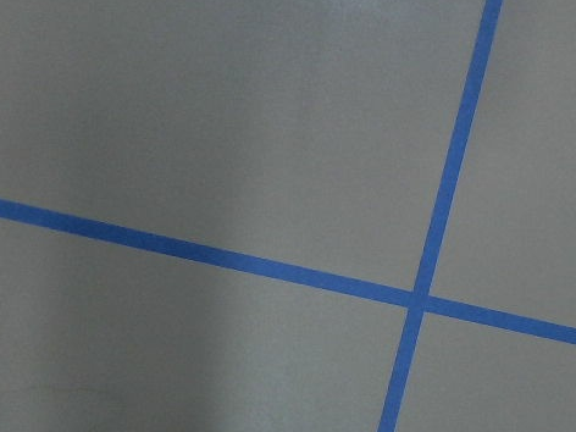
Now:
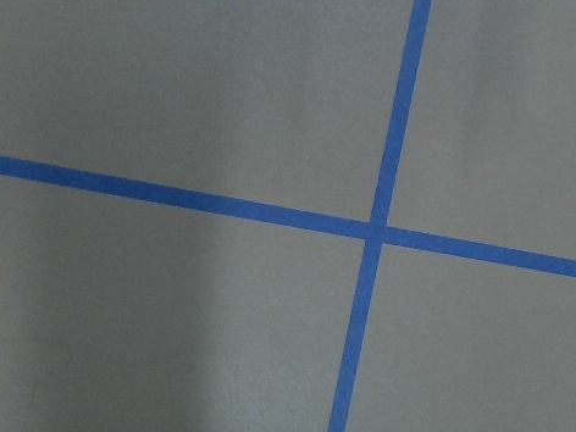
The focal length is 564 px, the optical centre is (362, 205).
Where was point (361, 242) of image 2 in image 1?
[404, 309]
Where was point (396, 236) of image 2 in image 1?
[437, 305]
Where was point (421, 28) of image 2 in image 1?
[471, 111]
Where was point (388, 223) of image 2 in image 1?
[431, 293]
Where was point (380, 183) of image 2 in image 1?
[424, 255]
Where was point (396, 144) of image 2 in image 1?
[441, 218]
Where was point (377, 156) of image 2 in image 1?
[423, 229]
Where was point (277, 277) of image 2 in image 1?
[323, 340]
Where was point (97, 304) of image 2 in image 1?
[151, 359]
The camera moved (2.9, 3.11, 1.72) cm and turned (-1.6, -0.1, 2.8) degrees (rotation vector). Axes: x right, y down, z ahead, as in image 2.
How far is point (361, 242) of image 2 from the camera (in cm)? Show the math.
Match in image 1: (404, 309)
Lens distortion: small
Without the rotation = (404, 309) rotated by (1.6, 0.1, -2.8) degrees = (409, 291)
Parallax in y = 291 - 242 = 49 px
Pixels from centre = 291 - 205 = 86 px
Depth = (focal length * move down - pixels from centre * move ahead) / parallax = (564 * 3.11 - 86 * 1.72) / 49 = (1754.04 - 147.92) / 49 = 1606.12 / 49 = 32.8 cm
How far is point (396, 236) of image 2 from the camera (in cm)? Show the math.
Match in image 1: (437, 305)
Lens distortion: small
Without the rotation = (437, 305) rotated by (1.6, 0.1, -2.8) degrees = (442, 285)
Parallax in y = 285 - 236 = 49 px
Pixels from centre = 285 - 205 = 80 px
Depth = (focal length * move down - pixels from centre * move ahead) / parallax = (564 * 3.11 - 80 * 1.72) / 49 = (1754.04 - 137.6) / 49 = 1616.44 / 49 = 33.0 cm
